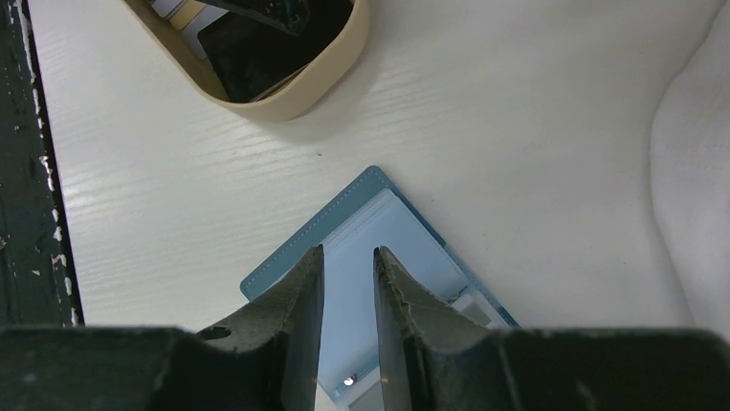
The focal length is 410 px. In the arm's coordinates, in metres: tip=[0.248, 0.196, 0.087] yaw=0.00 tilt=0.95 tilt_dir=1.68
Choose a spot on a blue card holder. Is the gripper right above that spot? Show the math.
Blue card holder: at (370, 225)
Where the gripper would land: (371, 246)
Gap right in the image ≈ 0.001 m
Gap up in the image ≈ 0.011 m
Image right, in the arm's axes = (cos(yaw), sin(yaw)) = (cos(0.00), sin(0.00)) = (1.000, 0.000)
Image up, in the arm's axes = (-sin(yaw), cos(yaw)) = (0.000, 1.000)
Move = gap right × image right + gap up × image up = 0.001 × (1.000, 0.000) + 0.011 × (0.000, 1.000) = (0.001, 0.011) m
Goal = tip + move = (0.248, 0.196) + (0.001, 0.011) = (0.249, 0.207) m
Length of the move = √(0.001² + 0.011²) = 0.011 m
Lined up (within 0.02 m)? 0.011 < 0.02, so yes
